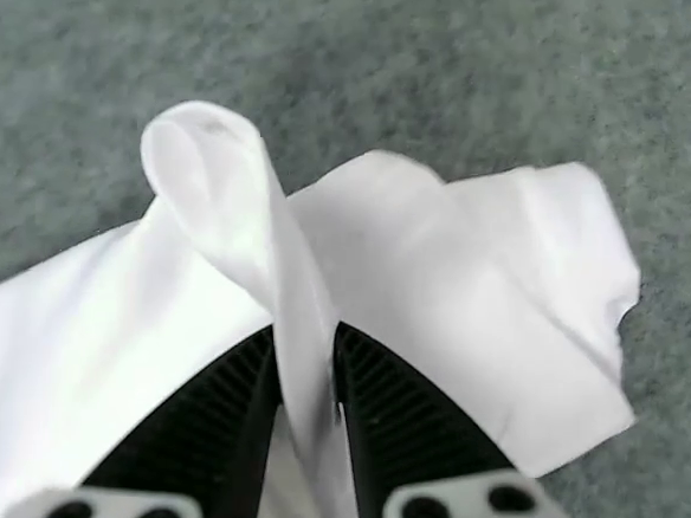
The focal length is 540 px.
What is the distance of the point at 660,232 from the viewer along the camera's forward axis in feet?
0.642

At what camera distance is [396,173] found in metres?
0.169

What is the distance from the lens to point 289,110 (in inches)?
7.19

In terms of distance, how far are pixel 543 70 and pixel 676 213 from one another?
7.0cm

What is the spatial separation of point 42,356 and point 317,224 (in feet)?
0.286

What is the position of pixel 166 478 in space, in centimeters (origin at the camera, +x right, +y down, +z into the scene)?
(-2.7, 3.3, 8.1)

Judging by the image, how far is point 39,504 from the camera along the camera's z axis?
7.2 centimetres

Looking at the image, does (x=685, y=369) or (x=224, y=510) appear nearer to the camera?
(x=224, y=510)

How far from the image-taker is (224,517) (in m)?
0.080

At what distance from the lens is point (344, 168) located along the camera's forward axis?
0.169m

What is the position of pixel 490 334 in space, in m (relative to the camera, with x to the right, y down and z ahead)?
(0.043, 0.022, 0.161)

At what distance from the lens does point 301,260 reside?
14.1 cm

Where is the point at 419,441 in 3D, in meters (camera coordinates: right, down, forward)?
(0.012, 0.031, 0.092)

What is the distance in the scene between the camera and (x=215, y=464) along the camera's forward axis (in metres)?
0.085

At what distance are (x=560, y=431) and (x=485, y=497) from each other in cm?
9.2

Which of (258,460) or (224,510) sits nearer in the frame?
(224,510)

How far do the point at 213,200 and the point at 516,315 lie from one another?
0.094 m

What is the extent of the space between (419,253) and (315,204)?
0.036 m

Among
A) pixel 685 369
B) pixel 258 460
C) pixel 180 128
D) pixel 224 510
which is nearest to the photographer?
pixel 224 510

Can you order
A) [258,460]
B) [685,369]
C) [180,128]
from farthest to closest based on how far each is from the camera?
[685,369] > [180,128] > [258,460]

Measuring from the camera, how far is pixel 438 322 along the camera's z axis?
0.162m

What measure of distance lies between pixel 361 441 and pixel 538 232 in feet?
0.331

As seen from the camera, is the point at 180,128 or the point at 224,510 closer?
the point at 224,510
